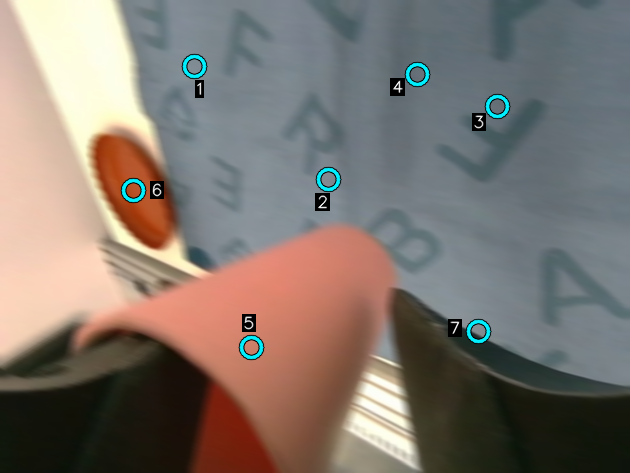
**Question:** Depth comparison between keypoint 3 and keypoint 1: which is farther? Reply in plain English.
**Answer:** Comparing keypoint 3 with keypoint 1, the object at greater depth is keypoint 1.

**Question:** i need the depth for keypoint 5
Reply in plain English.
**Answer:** In this image, the depth of keypoint 5 is roughly 10 centimetres.

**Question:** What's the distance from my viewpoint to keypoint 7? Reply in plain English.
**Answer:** From the viewpoint of this photo, keypoint 7 is 30 centimetres away.

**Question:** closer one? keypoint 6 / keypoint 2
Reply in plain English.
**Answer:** Between keypoint 6 and keypoint 2, the one closer to the camera is keypoint 2.

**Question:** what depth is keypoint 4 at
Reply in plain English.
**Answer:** The camera sees keypoint 4 at a depth of 24 centimetres.

